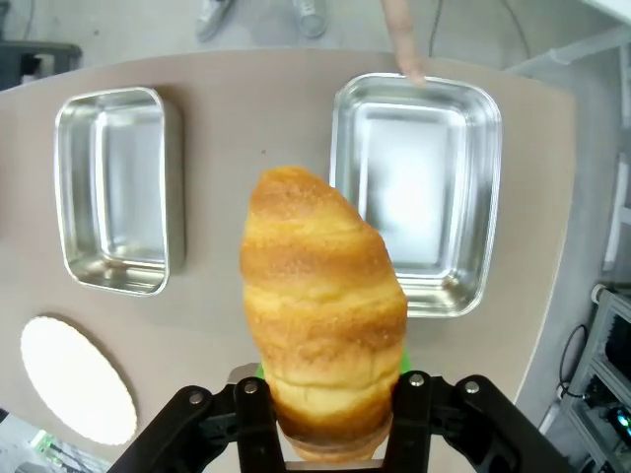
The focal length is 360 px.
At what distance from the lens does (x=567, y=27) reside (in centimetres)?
93.8

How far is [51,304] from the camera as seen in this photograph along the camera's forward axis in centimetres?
38.1

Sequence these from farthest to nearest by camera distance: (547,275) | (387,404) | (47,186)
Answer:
(47,186), (547,275), (387,404)

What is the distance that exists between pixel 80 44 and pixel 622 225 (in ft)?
8.084

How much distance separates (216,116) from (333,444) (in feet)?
0.951

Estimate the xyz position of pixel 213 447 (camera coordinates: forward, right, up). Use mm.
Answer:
(98, -33, -65)

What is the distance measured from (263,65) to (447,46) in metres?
1.023

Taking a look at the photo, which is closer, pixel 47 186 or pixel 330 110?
pixel 330 110

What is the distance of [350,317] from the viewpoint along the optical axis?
0.316 ft

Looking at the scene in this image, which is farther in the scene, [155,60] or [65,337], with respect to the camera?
[65,337]

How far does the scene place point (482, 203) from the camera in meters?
0.270

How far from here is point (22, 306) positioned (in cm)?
39.1

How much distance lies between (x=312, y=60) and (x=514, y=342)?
349 millimetres

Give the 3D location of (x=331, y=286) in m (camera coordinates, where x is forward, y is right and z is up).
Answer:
(0.097, 0.004, -0.012)

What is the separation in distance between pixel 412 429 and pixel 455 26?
51.30 inches

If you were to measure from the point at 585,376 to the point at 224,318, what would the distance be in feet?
5.074

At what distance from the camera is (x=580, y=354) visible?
4.153ft

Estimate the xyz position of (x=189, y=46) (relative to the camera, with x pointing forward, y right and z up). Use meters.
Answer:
(1.116, -0.464, 0.724)

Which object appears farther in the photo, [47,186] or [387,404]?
[47,186]

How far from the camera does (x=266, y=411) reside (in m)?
0.094

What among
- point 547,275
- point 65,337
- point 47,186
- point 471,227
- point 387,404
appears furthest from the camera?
point 65,337

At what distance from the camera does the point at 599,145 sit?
1038mm

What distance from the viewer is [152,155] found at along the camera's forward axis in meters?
0.319
